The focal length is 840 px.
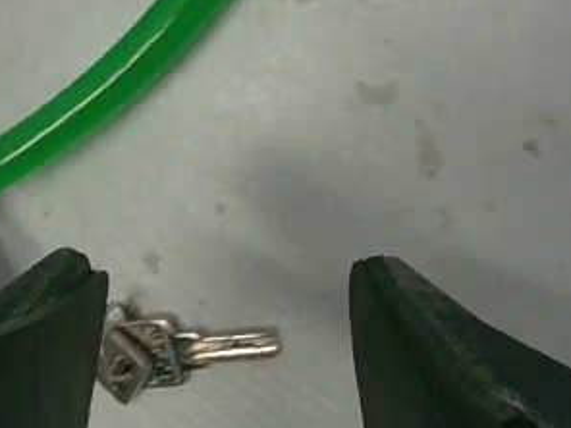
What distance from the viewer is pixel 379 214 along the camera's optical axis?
0.18 m

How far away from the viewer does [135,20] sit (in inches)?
7.37

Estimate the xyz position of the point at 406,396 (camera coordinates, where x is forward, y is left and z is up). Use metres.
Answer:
(0.108, -0.015, -0.023)

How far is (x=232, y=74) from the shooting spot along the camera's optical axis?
0.18 metres

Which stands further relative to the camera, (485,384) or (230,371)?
(230,371)

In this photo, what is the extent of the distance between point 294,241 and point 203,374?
0.04m

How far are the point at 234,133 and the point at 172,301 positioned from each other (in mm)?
45

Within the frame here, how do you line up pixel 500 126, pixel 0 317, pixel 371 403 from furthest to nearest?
pixel 500 126
pixel 371 403
pixel 0 317

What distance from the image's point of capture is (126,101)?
0.604ft

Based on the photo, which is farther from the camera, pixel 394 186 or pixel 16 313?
pixel 394 186

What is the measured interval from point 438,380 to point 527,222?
9.1 centimetres

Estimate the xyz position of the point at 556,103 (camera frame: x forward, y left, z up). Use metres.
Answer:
(0.167, -0.053, 0.022)

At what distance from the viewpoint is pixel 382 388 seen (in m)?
0.12

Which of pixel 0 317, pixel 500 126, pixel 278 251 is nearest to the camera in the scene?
pixel 0 317

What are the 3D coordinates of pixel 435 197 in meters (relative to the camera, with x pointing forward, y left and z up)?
(0.179, -0.031, 0.004)

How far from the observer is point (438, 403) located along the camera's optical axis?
9.1 cm

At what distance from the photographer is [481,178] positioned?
175mm

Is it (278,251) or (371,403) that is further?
(278,251)

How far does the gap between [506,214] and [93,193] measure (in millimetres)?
96

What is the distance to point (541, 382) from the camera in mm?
89

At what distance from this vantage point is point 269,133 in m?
0.18

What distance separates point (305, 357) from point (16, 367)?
10.8 cm
